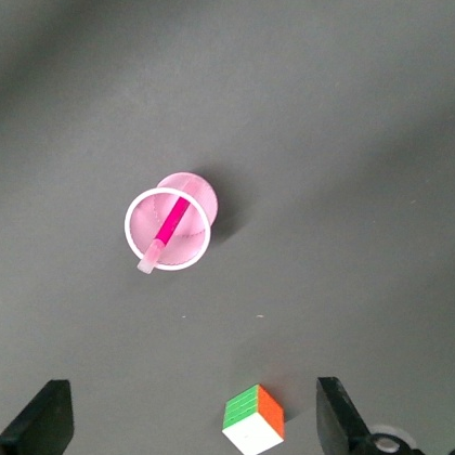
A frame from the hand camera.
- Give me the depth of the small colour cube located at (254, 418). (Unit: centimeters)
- Somewhere near 56.0 cm.
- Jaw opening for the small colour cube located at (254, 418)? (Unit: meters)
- 0.087 m
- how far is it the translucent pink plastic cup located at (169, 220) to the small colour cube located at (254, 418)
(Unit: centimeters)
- About 29.5 cm, straight-line.
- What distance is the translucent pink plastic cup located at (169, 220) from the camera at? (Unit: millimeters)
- Estimated at 458 mm.
